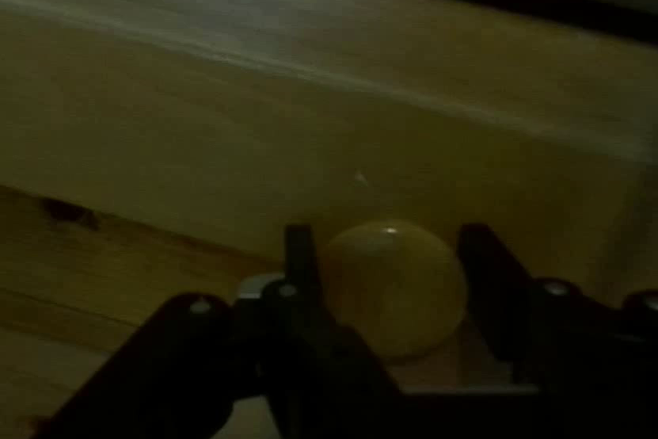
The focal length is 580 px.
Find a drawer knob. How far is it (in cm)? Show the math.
Location: (393, 293)
Edge pixels: (380, 220), (410, 356)
Size in the image = sqrt((410 - 380)**2 + (356 - 220)**2) = 139 px
Real size ~ 4.1 cm
Distance from the camera = focal length * real size / size in the image = 580 * 4.1 / 139 = 17.1 cm
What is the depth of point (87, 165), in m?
0.180
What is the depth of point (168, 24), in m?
0.160
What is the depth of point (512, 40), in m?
0.149
